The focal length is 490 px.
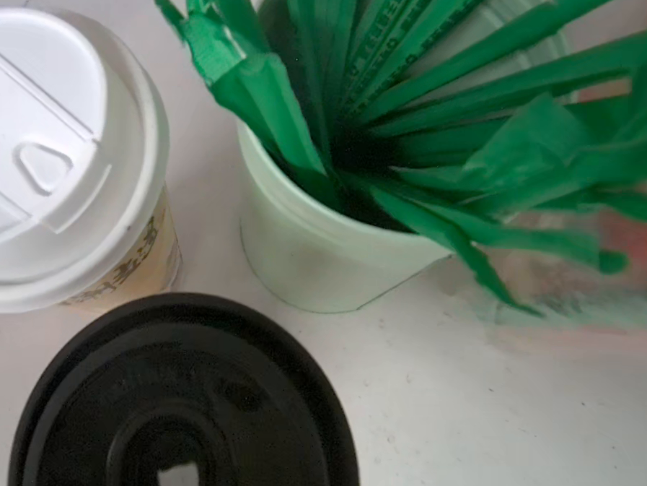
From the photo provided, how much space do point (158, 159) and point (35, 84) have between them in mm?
39

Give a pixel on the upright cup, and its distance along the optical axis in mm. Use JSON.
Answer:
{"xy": [182, 427], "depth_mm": 108}

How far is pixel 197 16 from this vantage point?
110mm

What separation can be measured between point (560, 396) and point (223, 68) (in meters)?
0.28

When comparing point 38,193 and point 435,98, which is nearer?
point 38,193

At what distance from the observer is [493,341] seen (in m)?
0.32

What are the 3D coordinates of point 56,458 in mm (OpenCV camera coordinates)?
(-62, 47, 101)

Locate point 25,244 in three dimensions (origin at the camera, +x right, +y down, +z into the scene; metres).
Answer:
(-0.077, 0.000, 0.113)

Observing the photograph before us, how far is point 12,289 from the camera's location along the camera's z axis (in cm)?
11.9

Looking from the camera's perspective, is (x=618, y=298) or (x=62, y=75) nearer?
(x=62, y=75)

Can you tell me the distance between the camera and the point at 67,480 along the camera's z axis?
10.0cm

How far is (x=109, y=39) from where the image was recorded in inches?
5.42

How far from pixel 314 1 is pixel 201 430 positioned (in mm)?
136

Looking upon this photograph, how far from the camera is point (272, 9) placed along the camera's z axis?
0.564 feet

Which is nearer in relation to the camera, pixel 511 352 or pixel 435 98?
pixel 435 98

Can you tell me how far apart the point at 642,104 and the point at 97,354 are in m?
0.12

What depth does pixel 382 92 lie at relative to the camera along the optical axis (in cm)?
21.9

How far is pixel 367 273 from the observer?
0.19 meters
